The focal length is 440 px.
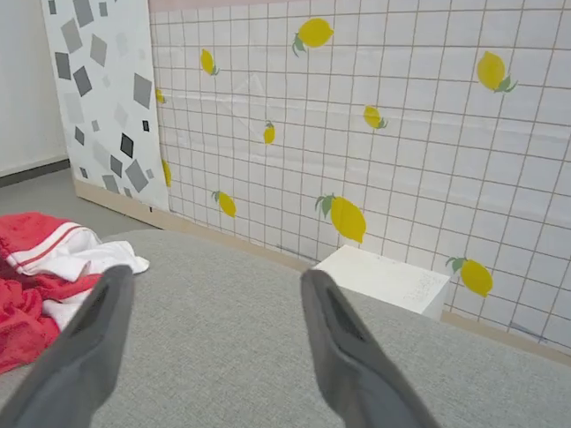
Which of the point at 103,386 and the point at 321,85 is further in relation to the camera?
the point at 321,85

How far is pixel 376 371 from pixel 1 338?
0.29 meters

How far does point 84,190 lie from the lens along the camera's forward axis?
1.55m

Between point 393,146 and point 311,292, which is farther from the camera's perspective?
point 393,146

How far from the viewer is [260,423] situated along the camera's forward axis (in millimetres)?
253

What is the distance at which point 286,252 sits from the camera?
1.08 meters

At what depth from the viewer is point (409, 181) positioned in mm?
867

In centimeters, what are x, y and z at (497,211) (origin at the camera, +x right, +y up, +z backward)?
(34.8, 0.2, -80.2)

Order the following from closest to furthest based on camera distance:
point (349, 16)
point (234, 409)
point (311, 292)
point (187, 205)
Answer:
1. point (311, 292)
2. point (234, 409)
3. point (349, 16)
4. point (187, 205)

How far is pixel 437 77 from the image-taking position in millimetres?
785

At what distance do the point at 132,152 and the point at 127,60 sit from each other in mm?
270

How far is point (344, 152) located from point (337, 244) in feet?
0.68

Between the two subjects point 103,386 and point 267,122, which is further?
point 267,122

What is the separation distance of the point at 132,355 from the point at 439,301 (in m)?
0.66

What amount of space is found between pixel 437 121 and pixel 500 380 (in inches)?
22.60

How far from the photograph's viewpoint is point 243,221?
3.736 feet

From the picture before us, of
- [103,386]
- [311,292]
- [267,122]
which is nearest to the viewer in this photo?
[103,386]

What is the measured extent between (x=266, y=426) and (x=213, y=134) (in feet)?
3.04

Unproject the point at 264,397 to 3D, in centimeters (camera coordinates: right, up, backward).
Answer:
(-1.3, -11.7, -27.3)

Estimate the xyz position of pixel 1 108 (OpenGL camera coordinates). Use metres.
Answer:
(-1.166, 0.444, -1.643)

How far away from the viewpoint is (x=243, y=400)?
0.880ft

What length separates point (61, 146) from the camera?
190.7cm

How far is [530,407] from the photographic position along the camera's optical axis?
11.43 inches
